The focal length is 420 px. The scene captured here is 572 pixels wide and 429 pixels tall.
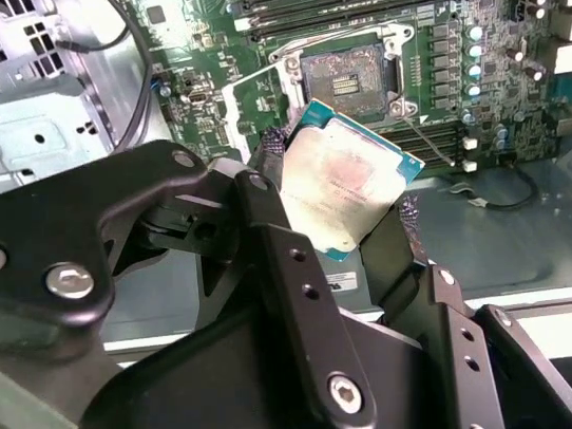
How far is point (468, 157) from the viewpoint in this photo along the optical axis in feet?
1.057

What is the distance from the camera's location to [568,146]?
0.312 meters

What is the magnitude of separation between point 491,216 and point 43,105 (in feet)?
0.988

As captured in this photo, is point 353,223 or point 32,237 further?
point 353,223

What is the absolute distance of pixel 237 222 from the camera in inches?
4.03

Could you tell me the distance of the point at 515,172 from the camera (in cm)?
32.9

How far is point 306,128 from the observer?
0.134m

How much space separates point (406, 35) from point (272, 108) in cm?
10.9

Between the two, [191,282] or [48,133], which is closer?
[48,133]

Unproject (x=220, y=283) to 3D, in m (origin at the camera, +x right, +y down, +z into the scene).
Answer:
(-0.016, 0.016, 0.100)

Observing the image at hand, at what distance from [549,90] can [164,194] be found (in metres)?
0.316

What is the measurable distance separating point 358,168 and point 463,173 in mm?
241

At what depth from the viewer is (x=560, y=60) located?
0.868ft

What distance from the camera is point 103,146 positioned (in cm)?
26.2

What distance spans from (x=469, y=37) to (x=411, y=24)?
0.042 m

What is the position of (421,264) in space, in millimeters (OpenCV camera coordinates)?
(40, 15, 124)

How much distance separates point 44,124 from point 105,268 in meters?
0.226

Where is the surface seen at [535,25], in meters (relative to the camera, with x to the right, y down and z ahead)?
(0.170, -0.129, 0.278)

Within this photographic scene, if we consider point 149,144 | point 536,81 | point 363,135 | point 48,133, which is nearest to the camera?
point 149,144

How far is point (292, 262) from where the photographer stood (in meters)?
0.083

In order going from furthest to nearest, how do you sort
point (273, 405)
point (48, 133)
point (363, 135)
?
point (48, 133)
point (363, 135)
point (273, 405)

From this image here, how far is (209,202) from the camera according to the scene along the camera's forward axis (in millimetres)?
103

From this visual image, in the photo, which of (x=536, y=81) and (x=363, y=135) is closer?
(x=363, y=135)
